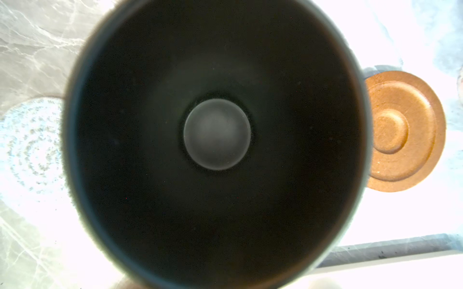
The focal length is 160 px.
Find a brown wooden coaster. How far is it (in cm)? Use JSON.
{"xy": [405, 130], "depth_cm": 16.0}
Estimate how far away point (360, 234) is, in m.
0.168
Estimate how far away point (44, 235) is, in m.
0.154
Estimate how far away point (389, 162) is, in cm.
15.8
